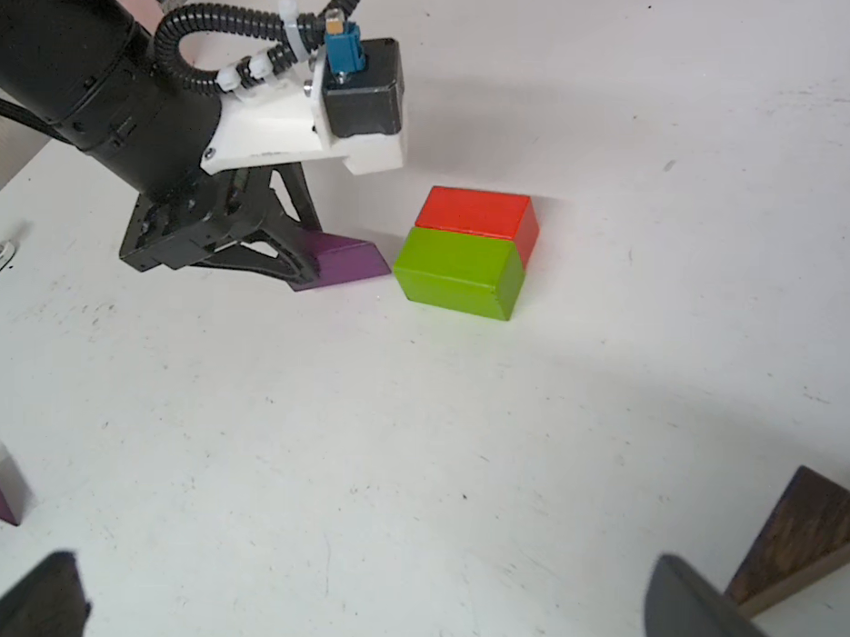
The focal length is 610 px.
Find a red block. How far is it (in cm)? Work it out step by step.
Location: (497, 215)
Edge pixels: (429, 195), (537, 235)
Span in the image = sqrt((537 - 429)^2 + (235 - 195)^2) = 115 px
Physical span ≈ 6.3 cm
Depth = focal length * physical span / span in the image = 610 * 6.3 / 115 = 33.4 cm
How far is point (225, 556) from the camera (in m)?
0.301
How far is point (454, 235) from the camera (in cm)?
32.9
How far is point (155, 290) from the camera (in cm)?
44.9
